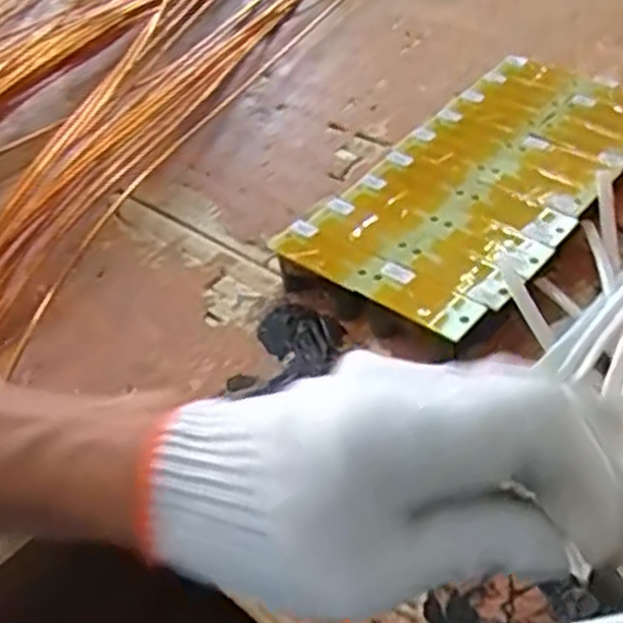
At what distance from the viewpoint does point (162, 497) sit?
25.3cm

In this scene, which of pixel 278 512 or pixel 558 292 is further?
pixel 558 292

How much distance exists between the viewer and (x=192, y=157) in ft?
2.092

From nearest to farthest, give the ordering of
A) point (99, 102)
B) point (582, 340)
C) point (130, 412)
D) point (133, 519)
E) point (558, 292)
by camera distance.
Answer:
point (133, 519), point (130, 412), point (582, 340), point (558, 292), point (99, 102)

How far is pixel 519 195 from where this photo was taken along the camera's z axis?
1.675ft

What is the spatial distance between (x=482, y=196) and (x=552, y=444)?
1.072 feet

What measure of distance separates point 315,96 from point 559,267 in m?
0.298

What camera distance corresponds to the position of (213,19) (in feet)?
2.609

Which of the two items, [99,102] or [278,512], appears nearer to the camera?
[278,512]

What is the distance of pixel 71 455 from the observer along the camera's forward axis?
0.264 meters

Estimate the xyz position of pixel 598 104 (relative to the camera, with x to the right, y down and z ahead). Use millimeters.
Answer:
(214, -155, 581)

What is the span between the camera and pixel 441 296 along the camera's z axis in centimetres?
45.1

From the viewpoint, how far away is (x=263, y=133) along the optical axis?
2.157ft

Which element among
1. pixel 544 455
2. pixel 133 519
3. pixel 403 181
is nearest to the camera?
pixel 544 455

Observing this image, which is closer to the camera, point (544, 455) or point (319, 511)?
point (544, 455)

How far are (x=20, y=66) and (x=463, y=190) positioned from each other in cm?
44.5

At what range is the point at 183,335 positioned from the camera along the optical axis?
506 mm

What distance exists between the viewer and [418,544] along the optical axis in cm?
23.0

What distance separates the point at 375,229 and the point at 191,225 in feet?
0.485

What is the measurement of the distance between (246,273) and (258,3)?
0.424m

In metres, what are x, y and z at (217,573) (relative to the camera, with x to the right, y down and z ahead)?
(-0.029, 0.082, 0.251)

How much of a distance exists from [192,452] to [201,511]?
2.0 cm

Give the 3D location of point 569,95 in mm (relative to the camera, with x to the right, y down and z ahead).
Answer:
(195, -163, 588)
